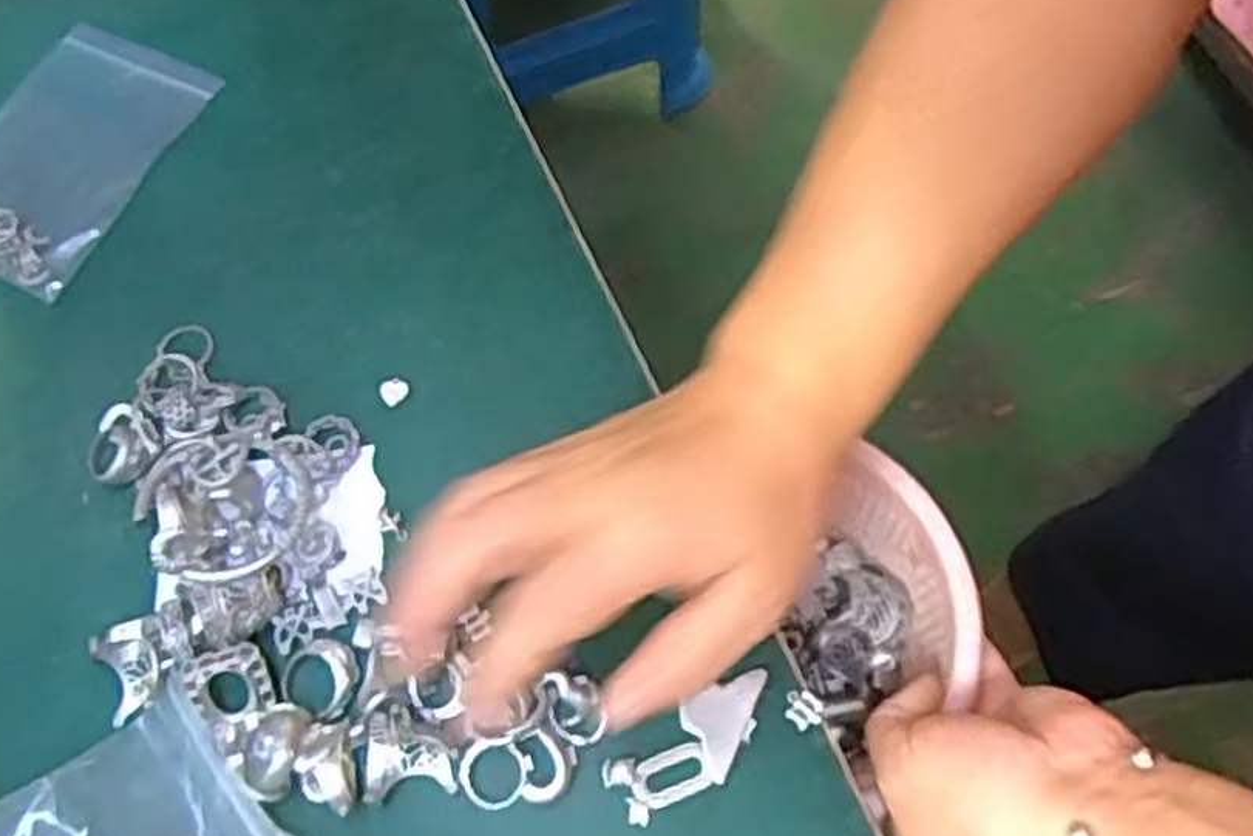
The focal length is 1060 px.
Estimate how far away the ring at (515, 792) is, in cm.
33.8
